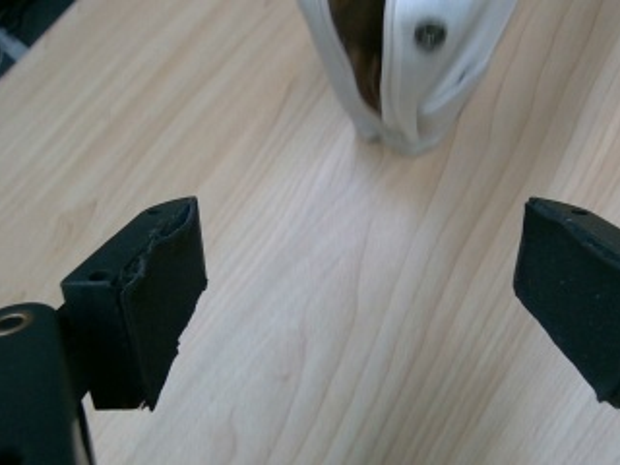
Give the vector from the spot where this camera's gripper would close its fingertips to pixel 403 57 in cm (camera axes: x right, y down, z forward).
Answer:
(1.5, -6.5, 2.6)

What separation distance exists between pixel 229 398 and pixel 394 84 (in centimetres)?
15.2

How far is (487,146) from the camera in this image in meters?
0.200

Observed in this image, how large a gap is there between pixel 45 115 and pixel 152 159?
0.117m

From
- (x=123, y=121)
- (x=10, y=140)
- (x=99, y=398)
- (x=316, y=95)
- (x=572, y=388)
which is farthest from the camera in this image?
(x=10, y=140)

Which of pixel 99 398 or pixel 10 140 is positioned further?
pixel 10 140

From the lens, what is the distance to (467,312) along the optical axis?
175mm

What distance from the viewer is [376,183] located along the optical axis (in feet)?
0.692

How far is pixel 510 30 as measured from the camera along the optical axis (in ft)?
0.728

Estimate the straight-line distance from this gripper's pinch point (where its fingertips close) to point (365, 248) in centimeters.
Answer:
8.8

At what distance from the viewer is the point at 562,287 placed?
84 mm

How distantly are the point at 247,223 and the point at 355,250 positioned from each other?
2.44 inches

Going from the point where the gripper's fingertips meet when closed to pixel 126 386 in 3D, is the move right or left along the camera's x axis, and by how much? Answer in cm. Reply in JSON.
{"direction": "left", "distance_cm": 4.8}

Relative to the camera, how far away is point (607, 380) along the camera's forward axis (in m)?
0.072

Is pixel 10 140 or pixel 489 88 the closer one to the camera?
pixel 489 88

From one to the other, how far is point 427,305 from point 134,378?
0.135 m

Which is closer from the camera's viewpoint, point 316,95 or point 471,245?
point 471,245

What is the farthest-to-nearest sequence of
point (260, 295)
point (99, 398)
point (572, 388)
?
point (260, 295) > point (572, 388) > point (99, 398)

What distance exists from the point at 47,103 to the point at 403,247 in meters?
0.292

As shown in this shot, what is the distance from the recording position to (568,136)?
190 millimetres

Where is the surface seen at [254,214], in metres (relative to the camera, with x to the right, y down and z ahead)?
(-0.029, -0.010, 0.226)

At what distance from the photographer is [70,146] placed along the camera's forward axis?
294mm

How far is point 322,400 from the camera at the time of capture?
0.180 m

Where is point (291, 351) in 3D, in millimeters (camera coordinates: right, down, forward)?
(-8, 54, 192)

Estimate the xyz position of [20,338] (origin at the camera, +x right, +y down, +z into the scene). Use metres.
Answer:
(-0.043, 0.016, 0.065)

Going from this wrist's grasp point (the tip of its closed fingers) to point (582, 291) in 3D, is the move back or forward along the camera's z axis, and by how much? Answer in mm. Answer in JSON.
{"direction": "back", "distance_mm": 33}
